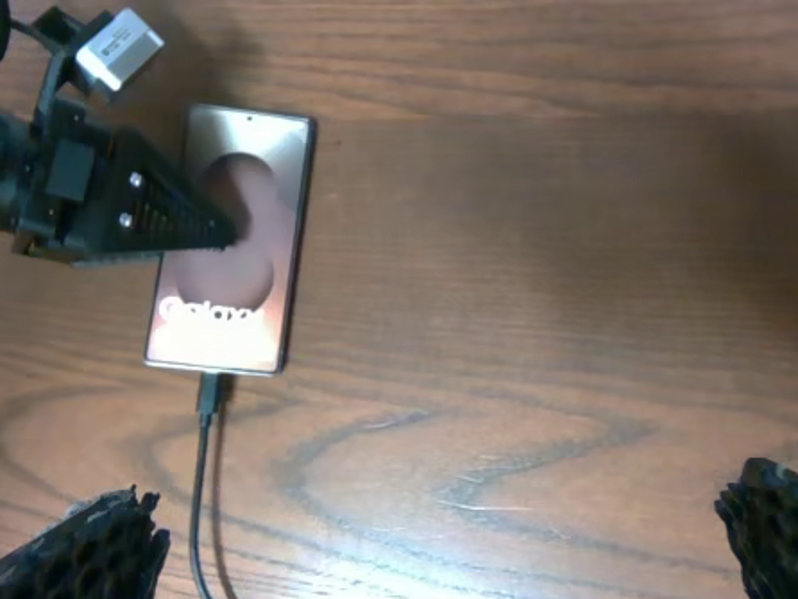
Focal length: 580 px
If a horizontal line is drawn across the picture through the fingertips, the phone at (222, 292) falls above it.
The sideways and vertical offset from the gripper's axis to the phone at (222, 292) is 4.7 inches to the left and 2.3 inches down.
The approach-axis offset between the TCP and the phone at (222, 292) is 9.8 inches.
